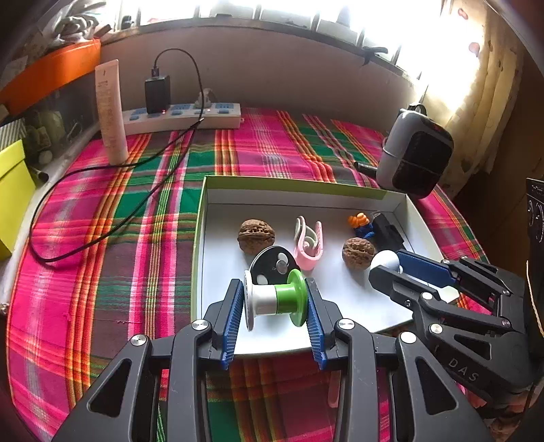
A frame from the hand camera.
Input: Is the surface at 444,162 more remote from the camera than the surface at 169,126? True or false?
Output: false
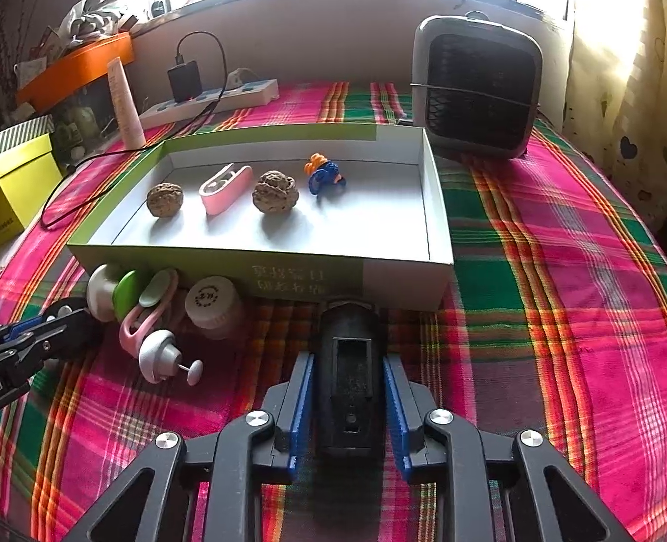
Input: Is the surface at 403,235 more remote from the camera than the surface at 366,430? True or false?
Output: true
